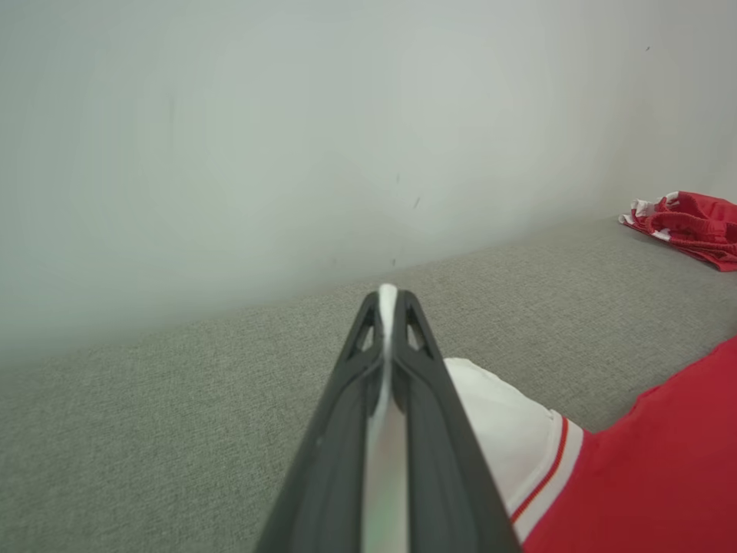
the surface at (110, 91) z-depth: 28.3 cm
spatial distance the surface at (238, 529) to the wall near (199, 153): 29.7 cm
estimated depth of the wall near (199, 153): 33.4 cm
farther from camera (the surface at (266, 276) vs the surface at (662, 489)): The surface at (266, 276)
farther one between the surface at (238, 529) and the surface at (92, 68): The surface at (92, 68)
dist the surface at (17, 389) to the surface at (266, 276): 24.5 cm
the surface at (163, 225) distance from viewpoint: 35.3 cm
